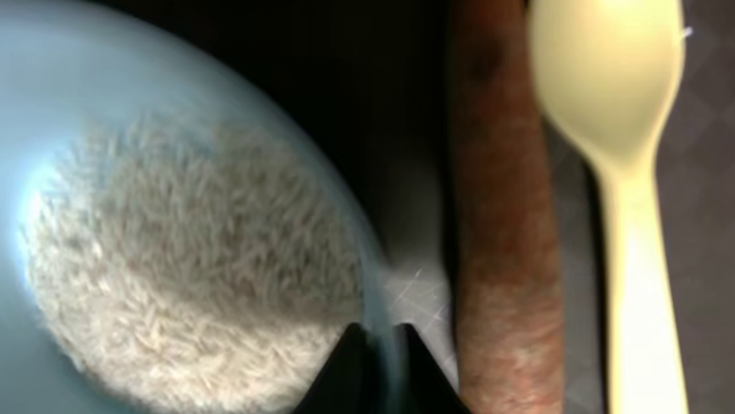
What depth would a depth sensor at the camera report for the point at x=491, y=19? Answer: The depth is 3.2 inches.
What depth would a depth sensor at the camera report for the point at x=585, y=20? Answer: The depth is 3.2 inches.
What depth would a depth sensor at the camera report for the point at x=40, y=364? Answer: The depth is 4.5 inches.
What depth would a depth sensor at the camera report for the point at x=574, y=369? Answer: The depth is 4.6 inches.
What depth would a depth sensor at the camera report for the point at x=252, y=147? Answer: The depth is 3.9 inches.
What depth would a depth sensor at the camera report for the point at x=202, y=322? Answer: The depth is 4.3 inches.
